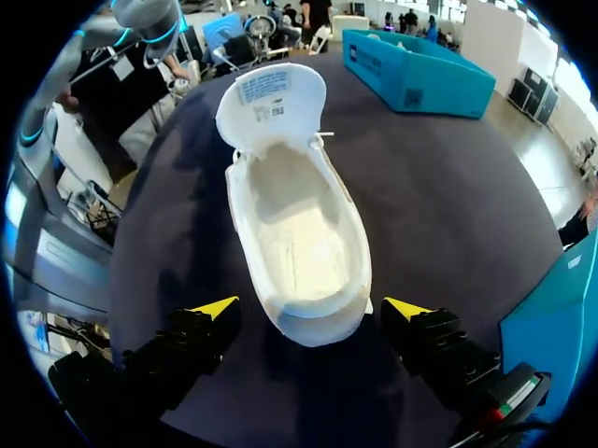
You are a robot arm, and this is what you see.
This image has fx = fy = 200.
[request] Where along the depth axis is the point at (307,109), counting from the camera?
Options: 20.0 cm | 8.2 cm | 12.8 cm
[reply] 12.8 cm
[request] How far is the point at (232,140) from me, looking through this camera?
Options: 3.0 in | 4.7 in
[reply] 4.7 in
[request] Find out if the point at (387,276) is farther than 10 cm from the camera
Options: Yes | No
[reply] Yes
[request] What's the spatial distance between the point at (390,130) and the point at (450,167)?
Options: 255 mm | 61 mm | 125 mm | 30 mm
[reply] 125 mm
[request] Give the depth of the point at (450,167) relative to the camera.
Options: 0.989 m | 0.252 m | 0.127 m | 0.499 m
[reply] 0.252 m
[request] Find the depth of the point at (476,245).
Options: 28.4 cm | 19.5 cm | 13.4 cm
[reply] 19.5 cm
